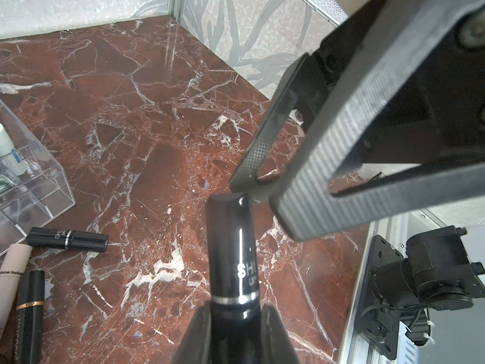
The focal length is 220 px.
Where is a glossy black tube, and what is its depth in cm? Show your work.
Location: (229, 218)
Edge pixels: (211, 293), (259, 292)
Span in pixels = √((259 − 211)² + (293 − 292)²) = 48 px
Physical span ≈ 1.8 cm
Depth = focal length × physical span / span in pixels = 220 × 1.8 / 48 = 8.2 cm
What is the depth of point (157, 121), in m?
0.41
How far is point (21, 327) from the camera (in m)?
0.20
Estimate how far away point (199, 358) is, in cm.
6.6
